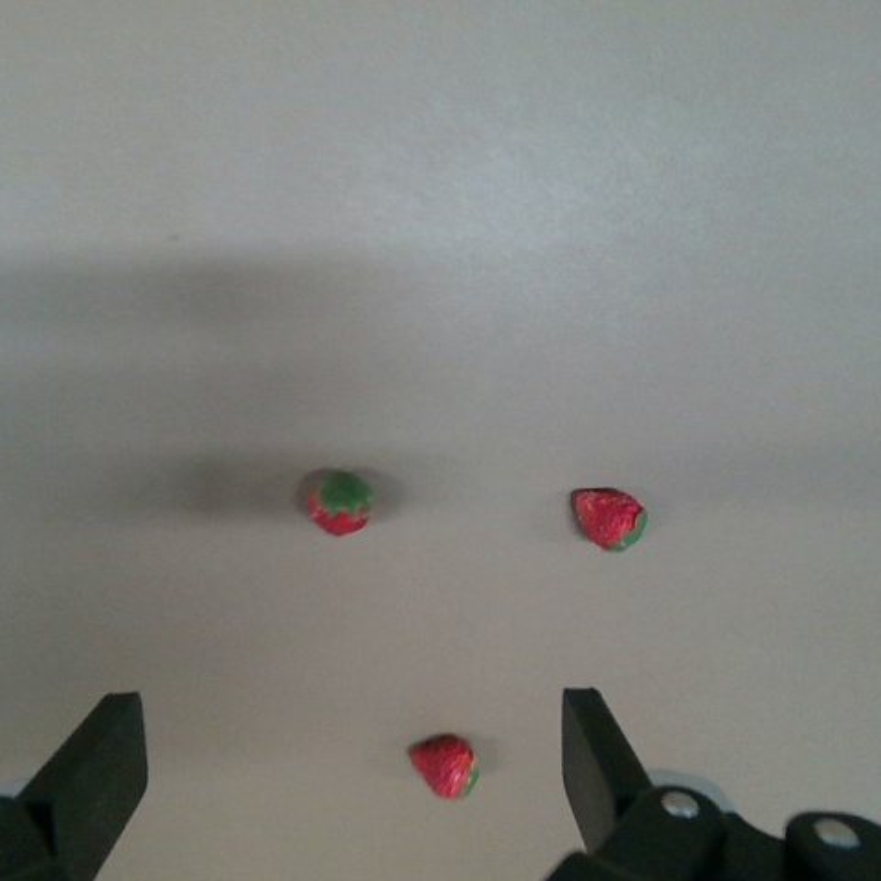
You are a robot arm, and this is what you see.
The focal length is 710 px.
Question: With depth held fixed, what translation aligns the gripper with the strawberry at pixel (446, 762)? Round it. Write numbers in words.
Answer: Four centimetres right, then fifteen centimetres down.

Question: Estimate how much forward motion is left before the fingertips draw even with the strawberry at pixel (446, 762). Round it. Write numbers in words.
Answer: Twenty-two centimetres.

